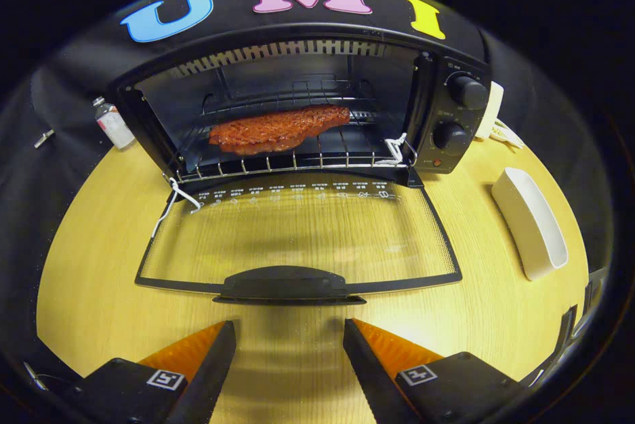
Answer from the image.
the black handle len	11 centimetres
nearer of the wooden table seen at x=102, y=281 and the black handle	the black handle
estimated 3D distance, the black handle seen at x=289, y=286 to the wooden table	28 centimetres
